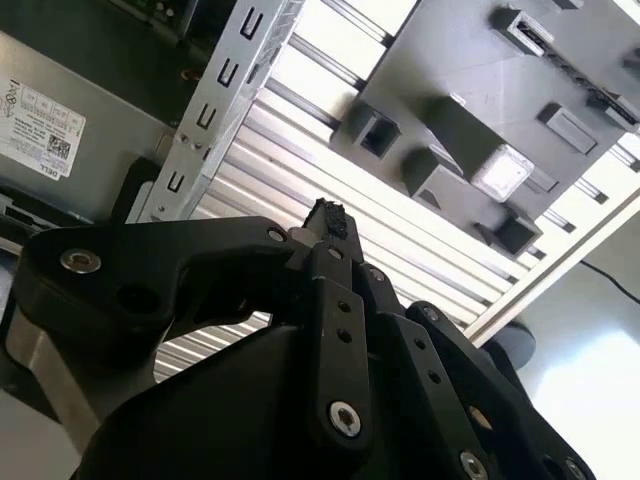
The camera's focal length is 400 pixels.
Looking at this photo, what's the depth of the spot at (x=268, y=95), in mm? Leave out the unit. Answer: 336
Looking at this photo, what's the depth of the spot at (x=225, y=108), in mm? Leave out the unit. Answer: 176
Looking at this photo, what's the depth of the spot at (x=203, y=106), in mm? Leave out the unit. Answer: 176
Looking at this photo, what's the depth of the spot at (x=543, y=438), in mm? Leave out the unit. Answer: 80
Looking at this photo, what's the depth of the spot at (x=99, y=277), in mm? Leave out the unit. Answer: 69
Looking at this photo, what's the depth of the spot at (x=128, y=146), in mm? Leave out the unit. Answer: 202
